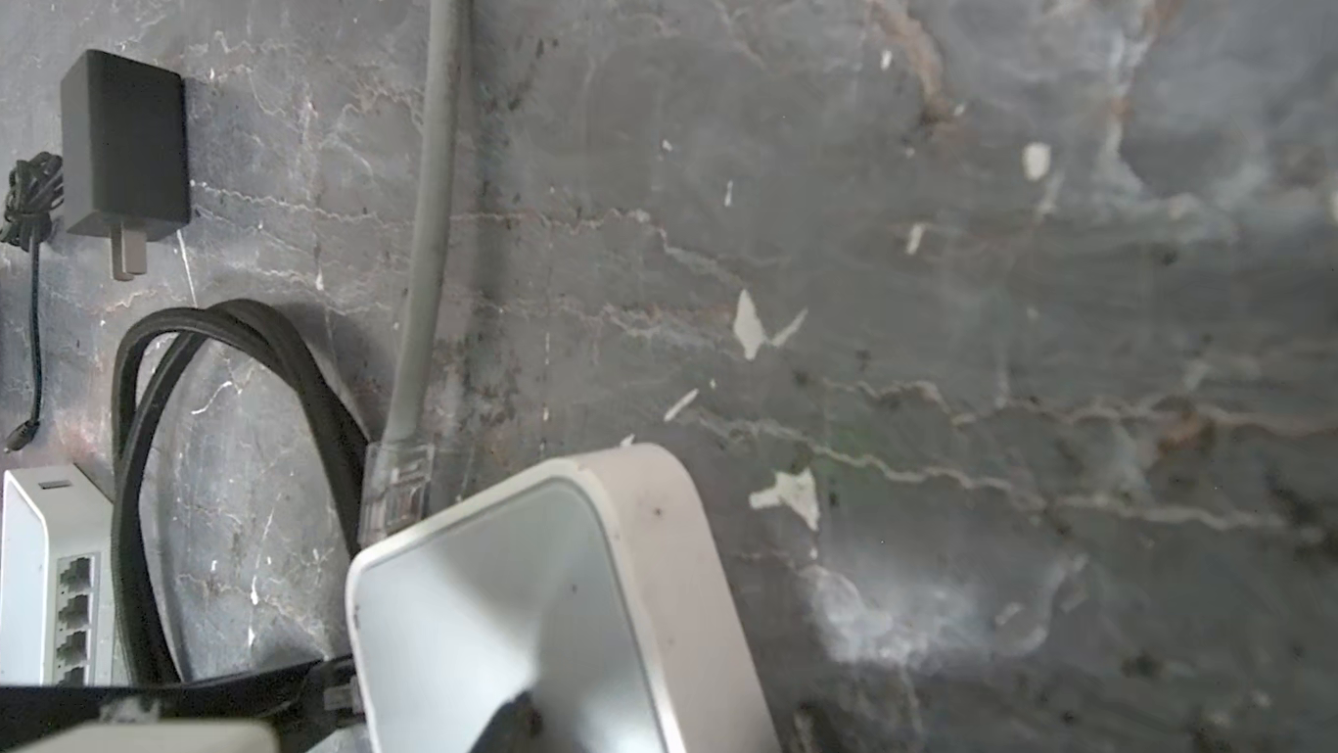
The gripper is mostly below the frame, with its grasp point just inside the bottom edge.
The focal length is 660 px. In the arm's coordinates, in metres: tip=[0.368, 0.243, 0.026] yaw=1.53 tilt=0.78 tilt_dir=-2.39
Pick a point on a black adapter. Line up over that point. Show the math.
Black adapter: at (120, 97)
Spot straight below the gripper: (653, 734)
Gap right in the image ≈ -0.204 m
Gap up in the image ≈ 0.136 m
Image right, in the arm's axes = (cos(yaw), sin(yaw)) = (cos(1.53), sin(1.53)) = (0.041, 0.999)
Image up, in the arm's axes = (-sin(yaw), cos(yaw)) = (-0.999, 0.041)
Move = gap right · image right + gap up · image up = -0.204 · (0.041, 0.999) + 0.136 · (-0.999, 0.041) = (-0.144, -0.198) m
Goal = tip + move = (0.368, 0.243) + (-0.144, -0.198) = (0.224, 0.045) m
Distance to move = √((-0.144)² + (-0.198)²) = 0.245 m
Lined up before the move (within 0.02 m)? 0.245 ≥ 0.02, so no
